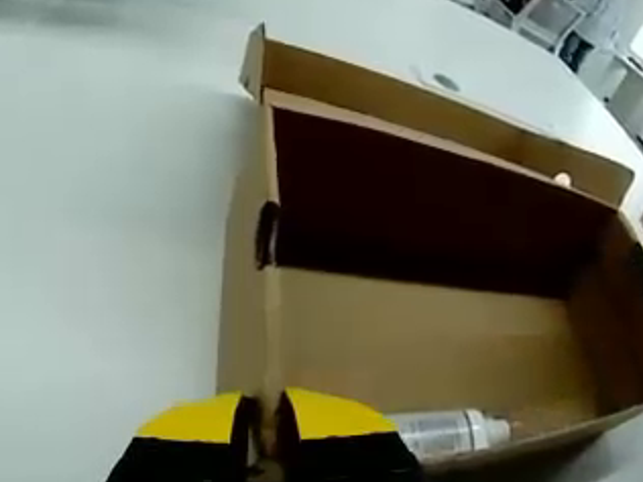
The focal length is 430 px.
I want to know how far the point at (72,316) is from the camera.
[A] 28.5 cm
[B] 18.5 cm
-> B
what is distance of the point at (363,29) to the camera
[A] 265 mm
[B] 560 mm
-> B
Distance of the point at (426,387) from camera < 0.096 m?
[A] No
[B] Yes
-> A
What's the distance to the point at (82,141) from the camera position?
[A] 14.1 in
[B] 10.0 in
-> B
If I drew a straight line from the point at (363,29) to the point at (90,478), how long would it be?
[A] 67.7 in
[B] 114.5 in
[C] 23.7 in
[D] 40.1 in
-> C
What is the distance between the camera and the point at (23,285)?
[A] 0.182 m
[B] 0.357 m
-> A
